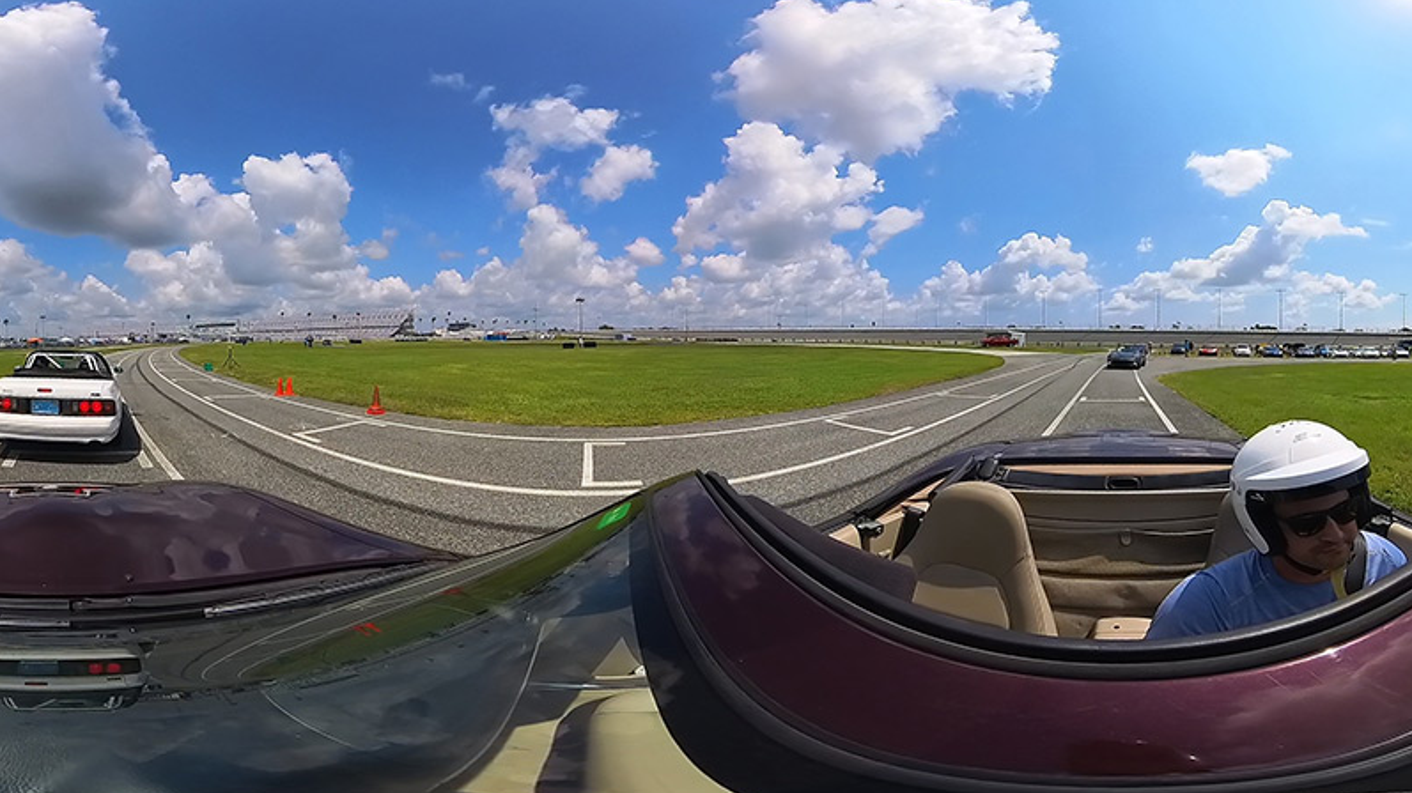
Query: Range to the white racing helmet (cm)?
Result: Close to 185 cm.
